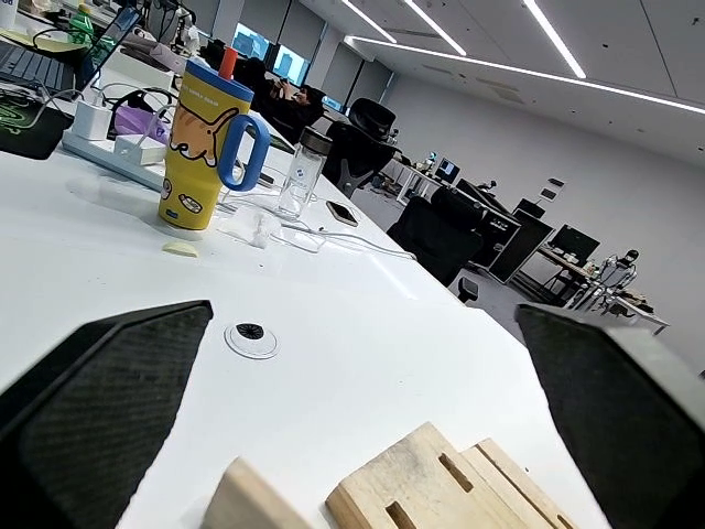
What's the z-distance of the spot at pixel (71, 140) from the camera? In inches, please. Just the number.
20.4
Report the depth value at the spot at pixel (332, 429). In inches, please. Just the number.
12.2
Please give distance of the spot at pixel (71, 140) from the spot at pixel (332, 429). In inches, please. Just the number.
23.5
